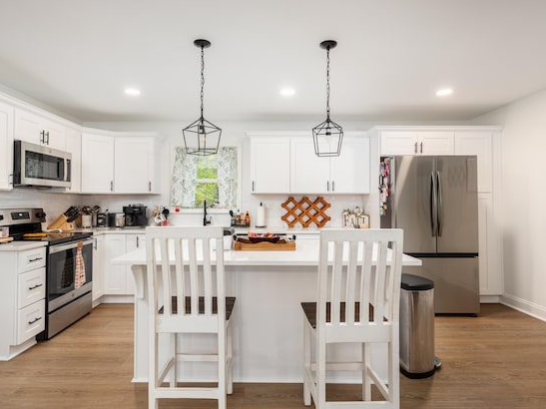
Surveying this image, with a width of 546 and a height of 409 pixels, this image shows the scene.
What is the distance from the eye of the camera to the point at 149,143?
14.2 feet

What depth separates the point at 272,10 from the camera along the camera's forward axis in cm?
203

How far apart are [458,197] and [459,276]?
927mm

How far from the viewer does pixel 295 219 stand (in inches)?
182

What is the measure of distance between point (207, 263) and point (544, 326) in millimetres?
3734

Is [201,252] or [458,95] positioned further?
[458,95]

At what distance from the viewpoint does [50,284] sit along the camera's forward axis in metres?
2.89

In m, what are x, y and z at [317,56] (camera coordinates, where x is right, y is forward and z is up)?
(0.37, 2.66, 1.23)

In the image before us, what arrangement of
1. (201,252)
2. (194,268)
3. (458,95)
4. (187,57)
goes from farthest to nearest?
(458,95), (187,57), (201,252), (194,268)

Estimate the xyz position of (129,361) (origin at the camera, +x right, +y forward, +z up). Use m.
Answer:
(-1.16, 2.49, -1.26)

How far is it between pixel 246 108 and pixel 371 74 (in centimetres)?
161

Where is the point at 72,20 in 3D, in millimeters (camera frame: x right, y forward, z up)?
(-1357, 2087, 1243)

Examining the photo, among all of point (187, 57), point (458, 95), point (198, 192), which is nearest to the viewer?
point (187, 57)

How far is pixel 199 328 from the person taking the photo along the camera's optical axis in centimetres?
171

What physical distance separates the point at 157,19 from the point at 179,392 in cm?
231

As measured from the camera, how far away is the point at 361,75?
3081 mm

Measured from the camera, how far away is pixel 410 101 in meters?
3.86

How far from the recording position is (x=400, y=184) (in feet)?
12.5

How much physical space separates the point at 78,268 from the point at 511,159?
525 cm

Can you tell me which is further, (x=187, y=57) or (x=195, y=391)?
(x=187, y=57)

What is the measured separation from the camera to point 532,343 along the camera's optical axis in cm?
298

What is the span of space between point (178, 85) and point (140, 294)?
2188 millimetres

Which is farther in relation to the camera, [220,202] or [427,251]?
[220,202]
